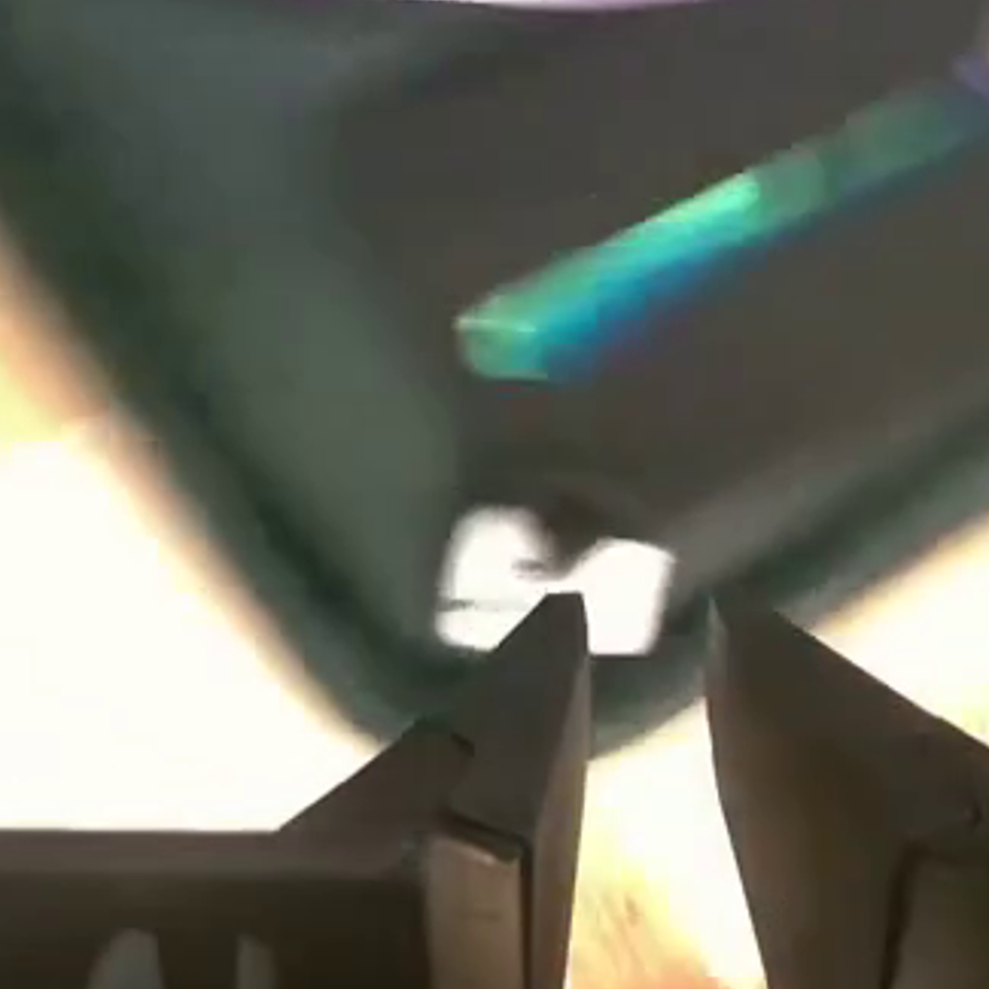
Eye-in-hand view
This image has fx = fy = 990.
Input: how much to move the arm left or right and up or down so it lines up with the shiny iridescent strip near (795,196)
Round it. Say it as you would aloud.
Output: five centimetres to the right, then three centimetres up
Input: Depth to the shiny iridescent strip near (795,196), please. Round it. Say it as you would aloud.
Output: twenty-three centimetres
